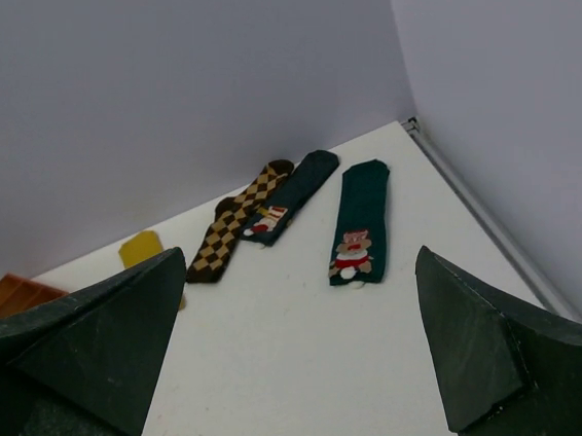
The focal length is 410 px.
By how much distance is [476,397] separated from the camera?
3.65 inches

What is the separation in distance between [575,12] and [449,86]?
30.8cm

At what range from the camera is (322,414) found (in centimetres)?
46.2

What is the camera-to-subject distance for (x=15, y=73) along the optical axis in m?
0.676

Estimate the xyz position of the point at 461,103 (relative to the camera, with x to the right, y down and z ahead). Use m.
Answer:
(0.241, -0.162, 0.555)

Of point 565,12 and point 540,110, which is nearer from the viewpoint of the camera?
point 565,12

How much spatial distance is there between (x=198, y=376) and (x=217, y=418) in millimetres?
73

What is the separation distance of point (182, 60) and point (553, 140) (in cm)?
58.8

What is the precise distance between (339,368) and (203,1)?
0.591m

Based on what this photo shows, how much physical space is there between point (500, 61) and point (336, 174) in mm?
406

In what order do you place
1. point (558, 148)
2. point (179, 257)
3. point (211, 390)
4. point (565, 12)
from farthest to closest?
point (211, 390), point (558, 148), point (565, 12), point (179, 257)

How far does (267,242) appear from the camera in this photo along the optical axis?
0.703 metres

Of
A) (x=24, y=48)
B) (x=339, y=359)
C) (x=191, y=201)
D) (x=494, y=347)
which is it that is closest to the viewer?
(x=494, y=347)

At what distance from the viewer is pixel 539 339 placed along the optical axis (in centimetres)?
6.9

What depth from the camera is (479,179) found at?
0.598 metres

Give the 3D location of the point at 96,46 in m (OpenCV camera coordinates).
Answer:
(-0.319, -0.281, 0.668)

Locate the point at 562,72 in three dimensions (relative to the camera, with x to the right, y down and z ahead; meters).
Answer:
(0.220, -0.118, 0.310)

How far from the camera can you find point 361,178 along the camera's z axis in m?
0.717

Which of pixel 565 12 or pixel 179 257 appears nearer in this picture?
pixel 179 257

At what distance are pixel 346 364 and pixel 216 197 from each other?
1.679 feet

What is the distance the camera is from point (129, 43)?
2.209ft

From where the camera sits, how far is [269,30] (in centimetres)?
69.4

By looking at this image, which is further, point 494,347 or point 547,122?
point 547,122
